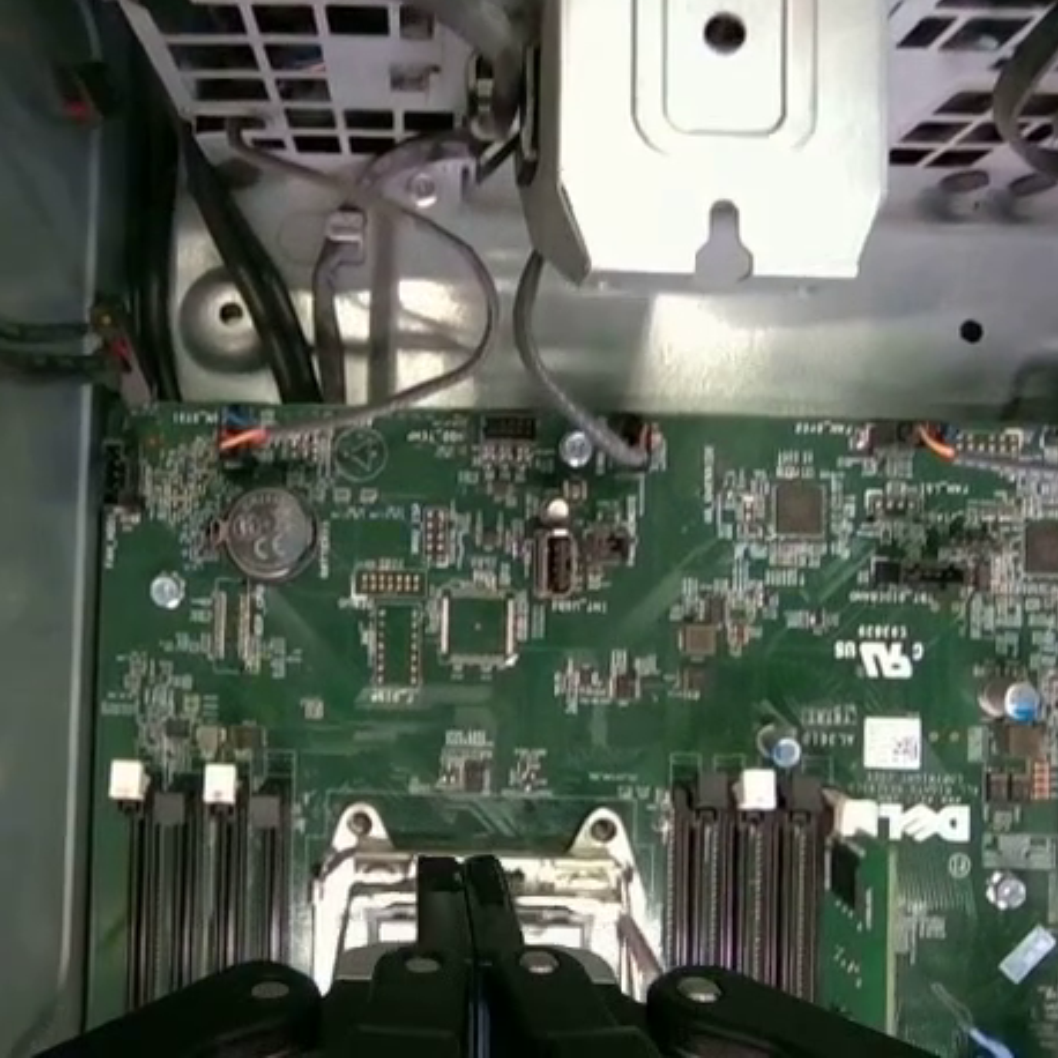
the coin cell battery grip opening = 2.1 cm
the coin cell battery depth = 20.8 cm
the green motherboard @ (x=631, y=643) to the coin cell battery @ (x=276, y=530) dist = 8.6 cm
